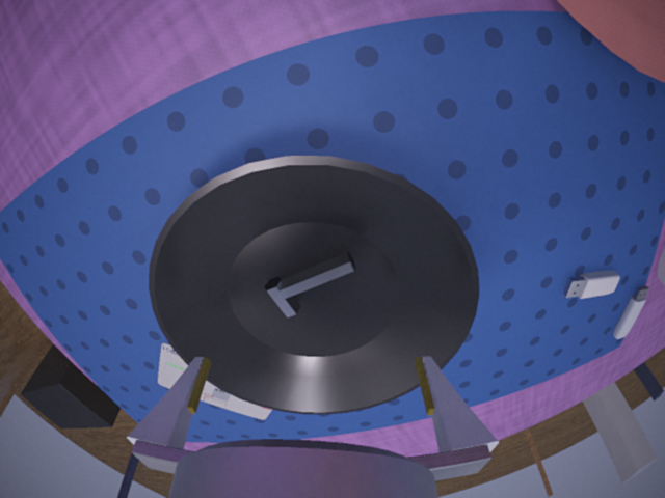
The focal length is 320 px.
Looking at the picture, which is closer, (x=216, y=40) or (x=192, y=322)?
(x=216, y=40)

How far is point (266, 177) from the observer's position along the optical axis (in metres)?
0.105

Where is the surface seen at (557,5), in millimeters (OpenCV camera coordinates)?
(96, -104, 85)

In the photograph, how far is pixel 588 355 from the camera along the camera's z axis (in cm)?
19.9

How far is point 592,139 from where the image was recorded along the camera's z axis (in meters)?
0.113

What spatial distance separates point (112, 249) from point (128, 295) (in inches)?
1.20

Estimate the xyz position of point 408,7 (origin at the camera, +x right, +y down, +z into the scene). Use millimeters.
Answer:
(28, -89, 93)

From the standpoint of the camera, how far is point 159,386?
20.2 cm

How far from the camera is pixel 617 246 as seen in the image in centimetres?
14.5

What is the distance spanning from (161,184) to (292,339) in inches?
4.04

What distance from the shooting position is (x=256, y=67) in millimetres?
103

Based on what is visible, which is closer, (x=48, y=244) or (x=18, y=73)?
(x=18, y=73)

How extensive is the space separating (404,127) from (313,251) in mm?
65

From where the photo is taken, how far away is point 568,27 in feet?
0.289

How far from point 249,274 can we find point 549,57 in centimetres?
16.6

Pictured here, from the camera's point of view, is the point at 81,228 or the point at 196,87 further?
the point at 81,228

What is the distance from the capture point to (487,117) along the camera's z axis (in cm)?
11.2
